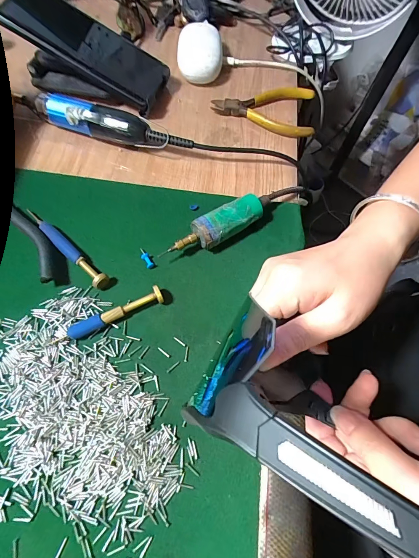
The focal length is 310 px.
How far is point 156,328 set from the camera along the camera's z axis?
0.261 m

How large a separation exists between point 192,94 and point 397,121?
1042 millimetres

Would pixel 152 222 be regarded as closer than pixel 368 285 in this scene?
No

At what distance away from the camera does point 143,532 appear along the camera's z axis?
20.2 centimetres

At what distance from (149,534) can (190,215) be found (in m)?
0.253

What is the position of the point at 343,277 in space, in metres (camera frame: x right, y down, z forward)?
(0.077, -0.001, 0.181)

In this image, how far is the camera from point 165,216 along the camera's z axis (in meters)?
0.311

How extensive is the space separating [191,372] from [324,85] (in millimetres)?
448

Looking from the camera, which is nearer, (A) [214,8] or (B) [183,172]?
(B) [183,172]

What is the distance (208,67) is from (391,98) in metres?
1.038

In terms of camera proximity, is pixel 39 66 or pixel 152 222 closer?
pixel 152 222

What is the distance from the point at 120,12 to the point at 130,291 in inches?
15.84

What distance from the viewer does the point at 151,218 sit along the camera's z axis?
0.312 m

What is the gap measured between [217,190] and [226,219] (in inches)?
2.67

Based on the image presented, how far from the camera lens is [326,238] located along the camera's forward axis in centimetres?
118.6

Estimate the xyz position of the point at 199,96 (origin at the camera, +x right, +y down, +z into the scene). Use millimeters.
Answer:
(-12, -229, 392)

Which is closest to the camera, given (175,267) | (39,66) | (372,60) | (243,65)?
(175,267)

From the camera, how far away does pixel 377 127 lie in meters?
1.199

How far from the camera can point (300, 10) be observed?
42.7 centimetres

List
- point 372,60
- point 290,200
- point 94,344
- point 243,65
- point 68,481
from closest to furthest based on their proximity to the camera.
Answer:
point 68,481 < point 94,344 < point 290,200 < point 243,65 < point 372,60

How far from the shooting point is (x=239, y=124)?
14.62 inches

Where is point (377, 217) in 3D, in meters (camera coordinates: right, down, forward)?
(0.117, -0.043, 0.220)

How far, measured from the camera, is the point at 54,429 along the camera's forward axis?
223 millimetres
